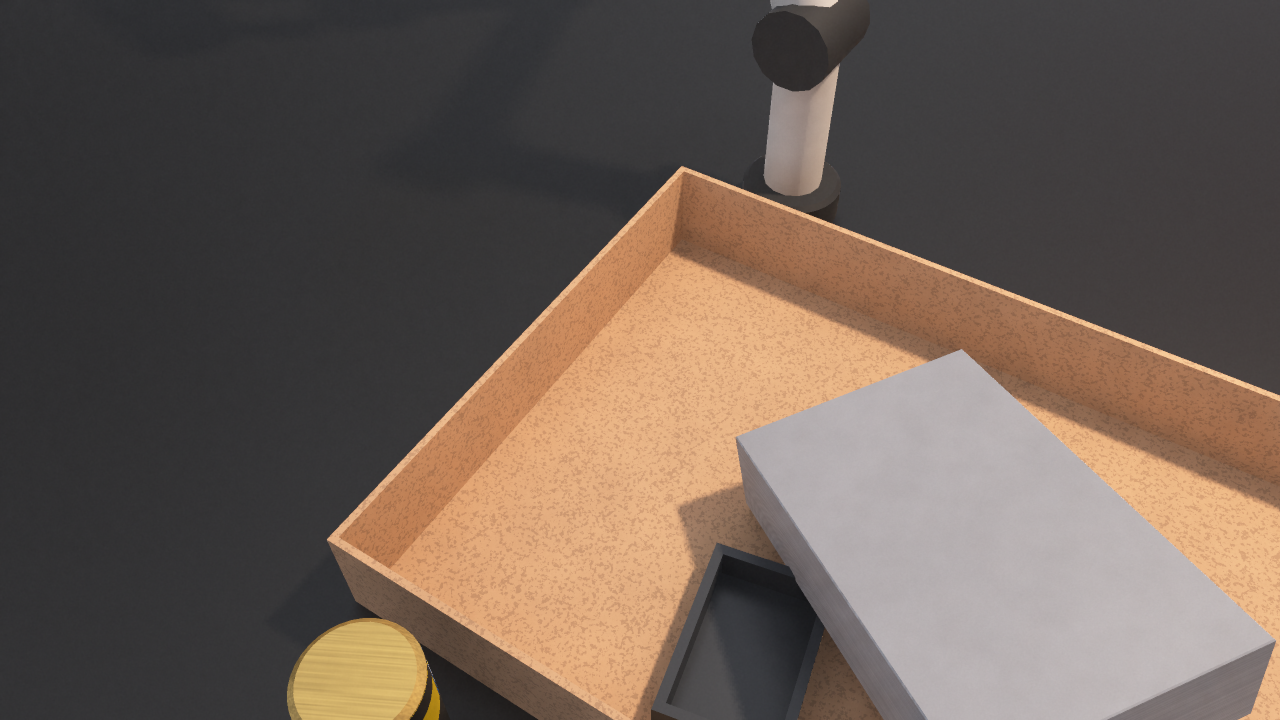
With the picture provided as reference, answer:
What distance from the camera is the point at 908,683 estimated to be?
1.593 feet

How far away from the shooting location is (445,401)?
2.453 feet

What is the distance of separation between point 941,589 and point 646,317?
0.347 m

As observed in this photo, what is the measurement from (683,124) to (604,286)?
27.3cm

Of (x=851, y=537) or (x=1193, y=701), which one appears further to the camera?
(x=851, y=537)

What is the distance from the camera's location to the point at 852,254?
2.497ft

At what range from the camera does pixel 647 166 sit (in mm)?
924

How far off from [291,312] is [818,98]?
1.459 feet

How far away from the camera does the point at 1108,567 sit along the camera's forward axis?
0.516 meters

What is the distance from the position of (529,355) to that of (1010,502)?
1.065 feet

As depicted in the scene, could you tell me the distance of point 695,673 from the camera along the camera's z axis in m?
0.603

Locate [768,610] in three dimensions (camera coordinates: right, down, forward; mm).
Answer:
(80, 155, 629)

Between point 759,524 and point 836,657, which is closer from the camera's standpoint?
point 836,657

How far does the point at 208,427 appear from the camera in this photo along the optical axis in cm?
73.4

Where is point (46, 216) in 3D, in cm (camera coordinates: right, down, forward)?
(-51.9, -12.5, 88.8)

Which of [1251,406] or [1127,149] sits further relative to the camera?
[1127,149]

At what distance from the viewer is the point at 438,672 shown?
0.611 metres
